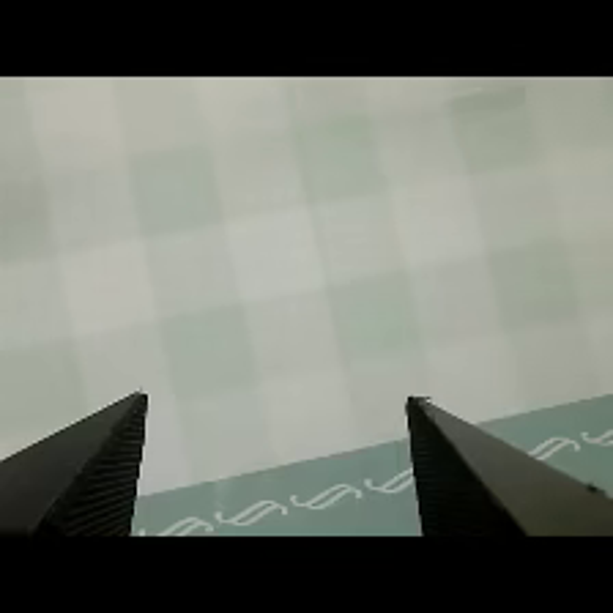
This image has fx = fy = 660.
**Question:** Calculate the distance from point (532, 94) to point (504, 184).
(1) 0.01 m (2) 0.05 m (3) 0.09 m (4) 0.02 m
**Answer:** (2) 0.05 m

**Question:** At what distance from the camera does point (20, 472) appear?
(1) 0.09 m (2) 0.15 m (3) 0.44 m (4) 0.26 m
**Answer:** (1) 0.09 m

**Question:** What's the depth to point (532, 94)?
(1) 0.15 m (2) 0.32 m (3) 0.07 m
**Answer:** (2) 0.32 m

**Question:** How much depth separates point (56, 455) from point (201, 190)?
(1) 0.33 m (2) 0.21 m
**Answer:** (2) 0.21 m

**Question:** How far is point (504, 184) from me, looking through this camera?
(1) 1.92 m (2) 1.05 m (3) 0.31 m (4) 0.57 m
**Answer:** (3) 0.31 m

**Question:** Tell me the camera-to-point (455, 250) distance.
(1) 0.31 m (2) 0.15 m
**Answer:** (1) 0.31 m

